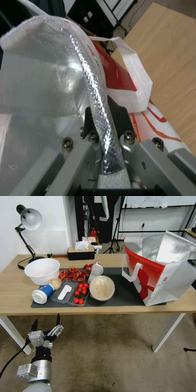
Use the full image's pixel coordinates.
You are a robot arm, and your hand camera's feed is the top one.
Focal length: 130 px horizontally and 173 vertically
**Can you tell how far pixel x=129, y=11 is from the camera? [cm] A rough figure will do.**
257

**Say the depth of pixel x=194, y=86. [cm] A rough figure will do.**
31

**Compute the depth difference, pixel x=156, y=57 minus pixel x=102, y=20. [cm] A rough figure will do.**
-202

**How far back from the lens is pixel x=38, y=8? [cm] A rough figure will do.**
96

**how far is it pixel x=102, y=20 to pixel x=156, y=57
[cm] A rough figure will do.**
225

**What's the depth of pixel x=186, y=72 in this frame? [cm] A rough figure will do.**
34

